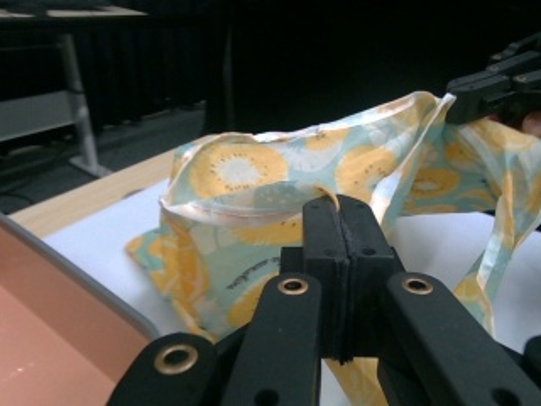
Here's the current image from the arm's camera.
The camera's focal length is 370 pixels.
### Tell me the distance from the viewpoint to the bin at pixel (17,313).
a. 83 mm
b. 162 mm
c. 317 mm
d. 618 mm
c

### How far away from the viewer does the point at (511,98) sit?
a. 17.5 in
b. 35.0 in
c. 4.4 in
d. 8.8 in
d

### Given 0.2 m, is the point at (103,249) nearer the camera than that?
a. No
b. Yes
a

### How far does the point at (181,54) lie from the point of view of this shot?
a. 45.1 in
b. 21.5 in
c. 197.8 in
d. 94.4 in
d

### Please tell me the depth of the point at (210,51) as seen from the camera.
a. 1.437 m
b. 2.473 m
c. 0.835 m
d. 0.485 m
a

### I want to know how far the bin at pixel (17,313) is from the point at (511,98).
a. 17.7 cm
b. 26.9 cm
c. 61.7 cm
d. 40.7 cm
d

